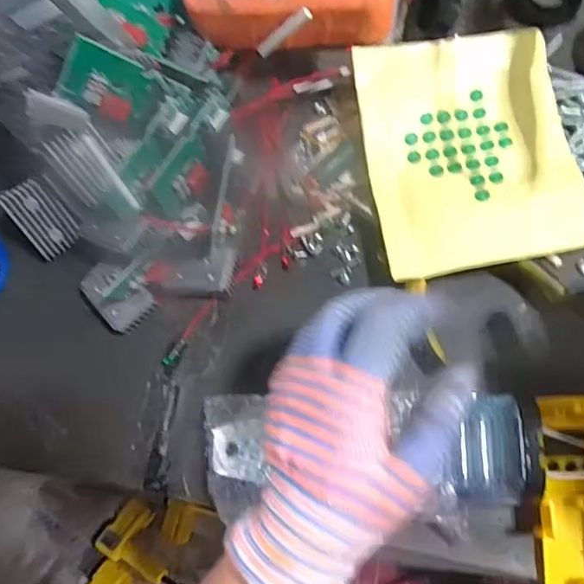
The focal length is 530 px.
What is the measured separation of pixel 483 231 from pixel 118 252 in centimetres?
22.9

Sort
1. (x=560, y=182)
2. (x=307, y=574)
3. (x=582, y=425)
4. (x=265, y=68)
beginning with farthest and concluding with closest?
(x=265, y=68), (x=560, y=182), (x=582, y=425), (x=307, y=574)

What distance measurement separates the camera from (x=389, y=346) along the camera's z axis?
214 mm

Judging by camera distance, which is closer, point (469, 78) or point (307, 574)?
point (307, 574)

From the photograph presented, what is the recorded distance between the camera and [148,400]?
0.346m

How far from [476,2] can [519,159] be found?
0.141 metres

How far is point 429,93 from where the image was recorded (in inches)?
14.19

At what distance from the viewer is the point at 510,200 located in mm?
334

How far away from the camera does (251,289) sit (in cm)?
35.6

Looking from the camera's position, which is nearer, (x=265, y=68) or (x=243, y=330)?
(x=243, y=330)

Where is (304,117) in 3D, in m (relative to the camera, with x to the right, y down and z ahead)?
(0.011, -0.118, 0.392)

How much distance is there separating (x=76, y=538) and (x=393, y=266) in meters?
0.987

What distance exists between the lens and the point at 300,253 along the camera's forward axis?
35.9 centimetres

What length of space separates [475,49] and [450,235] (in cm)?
12.7

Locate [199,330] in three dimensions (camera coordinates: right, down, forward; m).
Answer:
(-0.059, 0.028, 0.351)

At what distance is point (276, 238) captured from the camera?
0.364m

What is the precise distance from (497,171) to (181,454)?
0.271m

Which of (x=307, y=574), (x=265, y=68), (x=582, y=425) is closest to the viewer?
(x=307, y=574)

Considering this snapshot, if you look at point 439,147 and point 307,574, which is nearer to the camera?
point 307,574

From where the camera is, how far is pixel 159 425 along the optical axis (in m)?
0.337

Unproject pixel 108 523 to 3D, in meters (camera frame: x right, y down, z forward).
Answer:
(-0.373, 0.477, 1.045)

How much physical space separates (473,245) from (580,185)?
7.6cm

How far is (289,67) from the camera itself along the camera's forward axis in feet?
1.355
